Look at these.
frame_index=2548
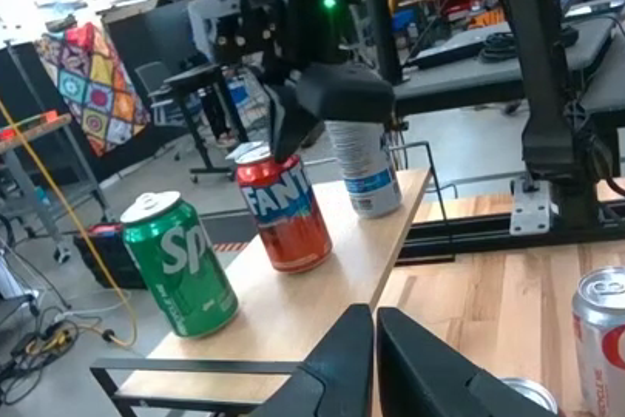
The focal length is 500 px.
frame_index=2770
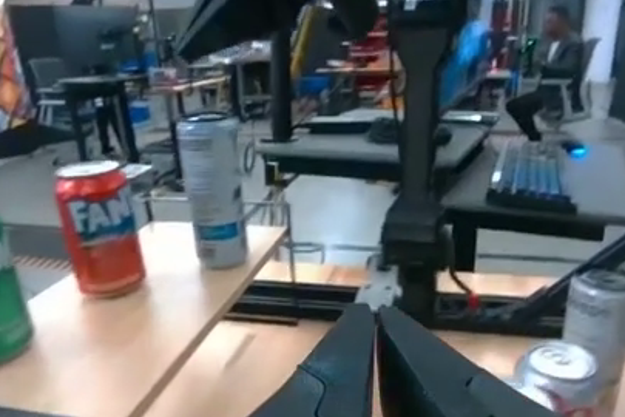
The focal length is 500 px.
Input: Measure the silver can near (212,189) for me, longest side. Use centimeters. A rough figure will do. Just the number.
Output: 16
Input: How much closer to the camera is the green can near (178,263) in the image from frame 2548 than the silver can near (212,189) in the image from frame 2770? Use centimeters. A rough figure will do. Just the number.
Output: 9
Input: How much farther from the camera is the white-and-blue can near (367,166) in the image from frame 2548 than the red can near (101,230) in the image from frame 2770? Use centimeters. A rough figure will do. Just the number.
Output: 7
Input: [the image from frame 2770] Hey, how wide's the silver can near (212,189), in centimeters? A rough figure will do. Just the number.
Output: 6
